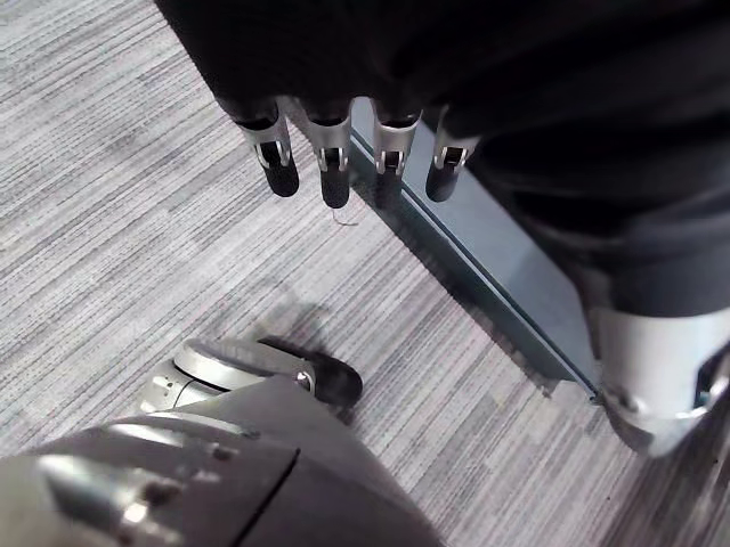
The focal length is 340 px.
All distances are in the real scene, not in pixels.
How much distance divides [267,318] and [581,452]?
23.94 inches

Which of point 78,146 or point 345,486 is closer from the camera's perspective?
point 345,486

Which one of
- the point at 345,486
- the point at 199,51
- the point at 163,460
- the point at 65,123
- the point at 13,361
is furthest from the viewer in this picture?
the point at 65,123

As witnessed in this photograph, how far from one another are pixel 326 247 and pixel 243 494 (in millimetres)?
493

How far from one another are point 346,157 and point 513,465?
633 millimetres

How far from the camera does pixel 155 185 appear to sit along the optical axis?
1.779 ft

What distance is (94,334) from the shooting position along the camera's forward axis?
0.50 meters

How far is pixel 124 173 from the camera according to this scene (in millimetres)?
534

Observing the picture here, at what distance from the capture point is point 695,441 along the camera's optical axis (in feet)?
2.30

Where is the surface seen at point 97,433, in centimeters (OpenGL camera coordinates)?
(-10.1, -5.5, -12.6)

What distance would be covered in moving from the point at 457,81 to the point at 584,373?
0.55 metres

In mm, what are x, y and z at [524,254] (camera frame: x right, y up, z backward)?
(218, 42, -506)

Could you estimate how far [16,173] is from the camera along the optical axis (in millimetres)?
497

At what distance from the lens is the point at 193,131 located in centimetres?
56.7

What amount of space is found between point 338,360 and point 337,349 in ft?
0.06

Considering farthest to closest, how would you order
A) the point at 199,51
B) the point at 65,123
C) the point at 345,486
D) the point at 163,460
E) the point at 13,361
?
the point at 65,123
the point at 13,361
the point at 345,486
the point at 163,460
the point at 199,51

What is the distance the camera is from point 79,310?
496mm

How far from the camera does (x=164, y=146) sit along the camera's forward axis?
1.816 feet

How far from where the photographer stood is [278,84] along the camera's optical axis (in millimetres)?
80

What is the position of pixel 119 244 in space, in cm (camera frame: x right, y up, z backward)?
(-38.2, 5.9, -51.9)

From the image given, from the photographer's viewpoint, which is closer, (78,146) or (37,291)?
(37,291)

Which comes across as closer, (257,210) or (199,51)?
(199,51)

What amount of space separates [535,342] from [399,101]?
0.51 metres
